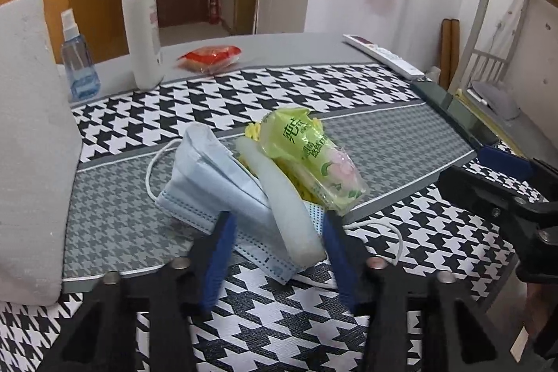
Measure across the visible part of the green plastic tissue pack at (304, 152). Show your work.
True size: about 7.9 cm
Endpoints: (269, 113), (353, 206)
Apparent size = sqrt((353 - 269)^2 + (206 - 113)^2) = 125 px
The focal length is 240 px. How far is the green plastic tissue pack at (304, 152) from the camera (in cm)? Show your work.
Distance = focal length * true size / apparent size = 240 * 7.9 / 125 = 15.2 cm
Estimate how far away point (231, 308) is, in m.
0.114
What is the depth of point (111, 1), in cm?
139.9
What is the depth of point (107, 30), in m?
1.368
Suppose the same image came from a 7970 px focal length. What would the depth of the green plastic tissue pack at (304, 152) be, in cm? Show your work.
Distance = focal length * true size / apparent size = 7970 * 7.9 / 125 = 503.7 cm
